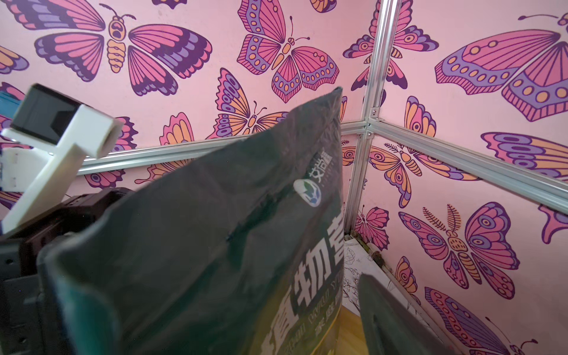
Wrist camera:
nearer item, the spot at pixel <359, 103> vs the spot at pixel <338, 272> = the spot at pixel <338, 272>
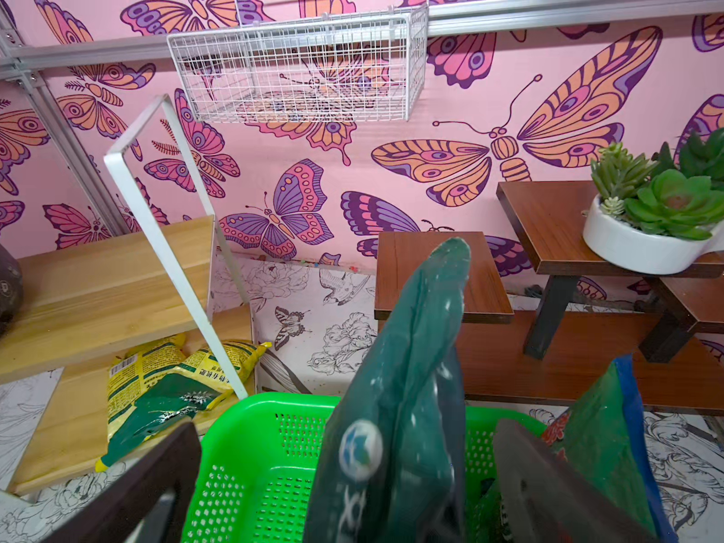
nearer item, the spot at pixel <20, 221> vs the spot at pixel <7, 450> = the spot at pixel <7, 450>
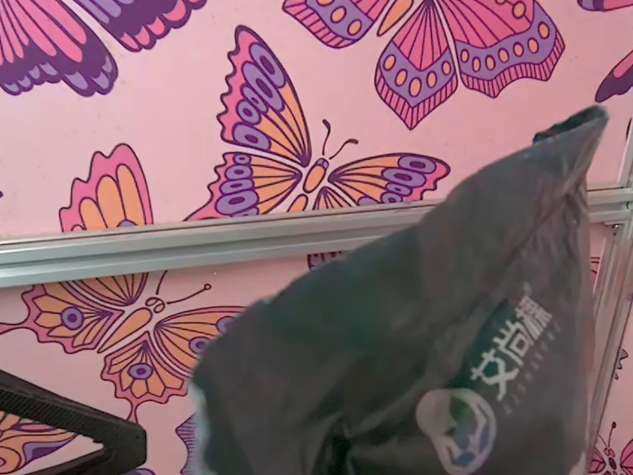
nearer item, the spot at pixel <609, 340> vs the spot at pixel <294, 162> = the spot at pixel <294, 162>
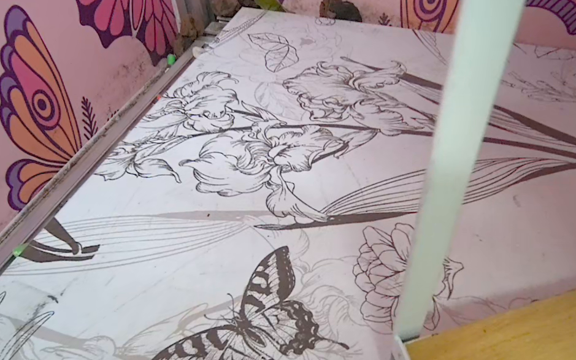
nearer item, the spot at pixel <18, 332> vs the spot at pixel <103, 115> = the spot at pixel <18, 332>
